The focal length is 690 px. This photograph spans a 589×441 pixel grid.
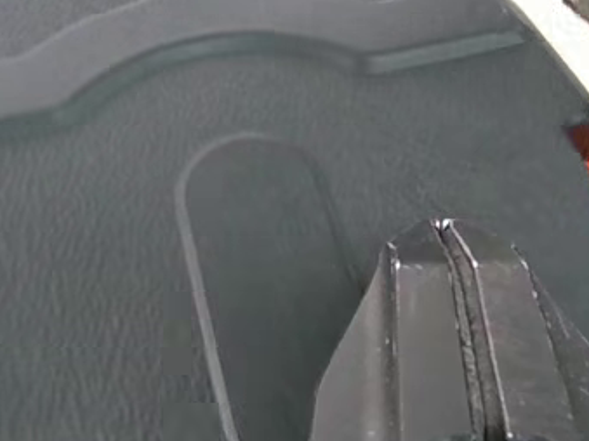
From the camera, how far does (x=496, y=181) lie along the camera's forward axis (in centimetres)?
11.2

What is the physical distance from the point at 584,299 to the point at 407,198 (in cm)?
3.2

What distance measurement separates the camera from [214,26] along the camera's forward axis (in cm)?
12.9

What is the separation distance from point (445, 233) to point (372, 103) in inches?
1.74

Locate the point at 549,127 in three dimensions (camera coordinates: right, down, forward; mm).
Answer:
(46, -17, 120)

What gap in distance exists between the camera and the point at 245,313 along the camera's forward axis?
9.8cm

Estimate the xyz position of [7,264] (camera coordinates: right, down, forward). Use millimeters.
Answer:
(-41, 6, 105)

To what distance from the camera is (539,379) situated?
0.199ft

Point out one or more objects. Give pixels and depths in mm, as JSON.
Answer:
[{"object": "case", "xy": [178, 138], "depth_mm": 116}]

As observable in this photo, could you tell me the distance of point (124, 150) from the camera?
0.377ft

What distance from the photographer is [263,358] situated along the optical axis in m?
0.093

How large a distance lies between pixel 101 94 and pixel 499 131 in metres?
0.069

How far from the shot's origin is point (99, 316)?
3.93 inches

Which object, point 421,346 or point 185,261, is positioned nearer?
point 421,346

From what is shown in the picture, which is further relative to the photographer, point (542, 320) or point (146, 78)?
point (146, 78)

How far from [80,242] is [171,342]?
2.3 cm

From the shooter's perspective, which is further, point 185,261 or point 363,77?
point 363,77

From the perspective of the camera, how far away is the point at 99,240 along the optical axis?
0.351ft
